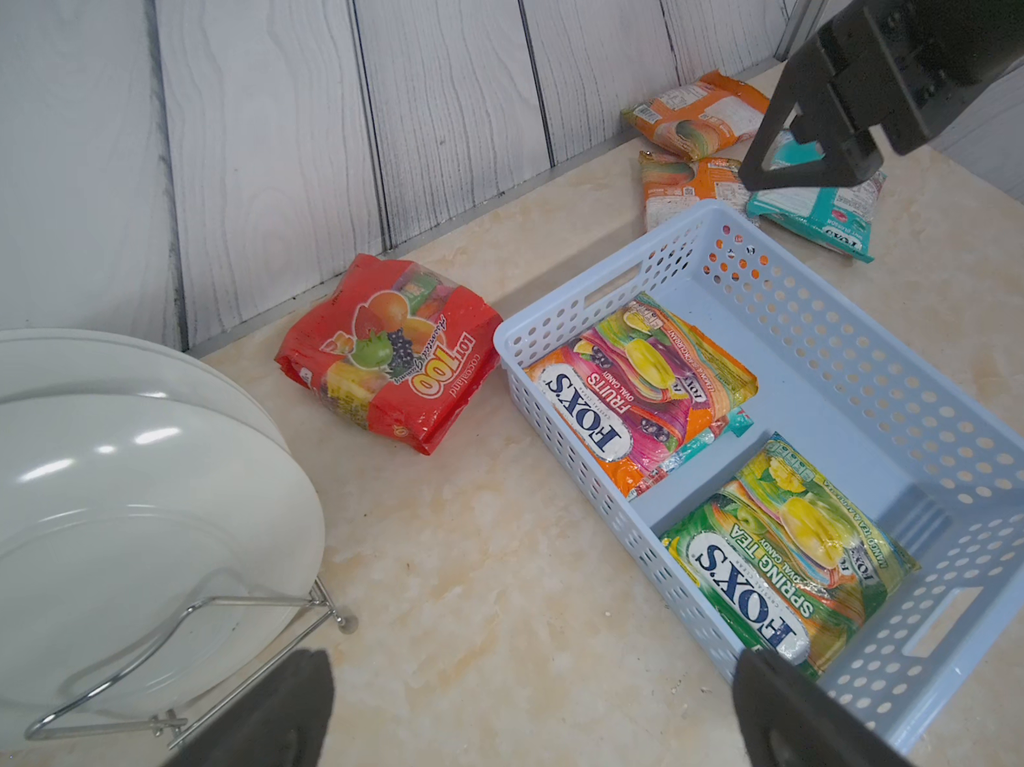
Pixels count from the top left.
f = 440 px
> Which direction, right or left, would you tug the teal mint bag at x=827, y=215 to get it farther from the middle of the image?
Right
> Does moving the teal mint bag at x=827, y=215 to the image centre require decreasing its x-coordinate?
Yes
